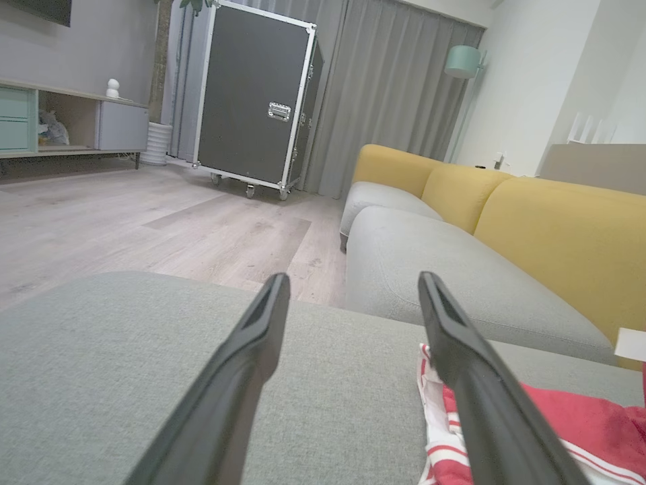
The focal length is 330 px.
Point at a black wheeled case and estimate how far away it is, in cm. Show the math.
Position in the image: (253, 94)
Edges: (202, 92), (301, 110)
Span in pixels = √((301 - 202)² + (110 - 92)²) = 101 px
Actual span ≈ 71.8 cm
Depth = focal length · actual span / span in pixels = 330 · 71.8 / 101 = 234.6 cm
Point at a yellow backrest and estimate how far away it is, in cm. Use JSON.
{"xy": [593, 221], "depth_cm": 93.1}
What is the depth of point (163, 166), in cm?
294.4
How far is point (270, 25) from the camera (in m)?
2.215
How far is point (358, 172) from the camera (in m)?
2.883
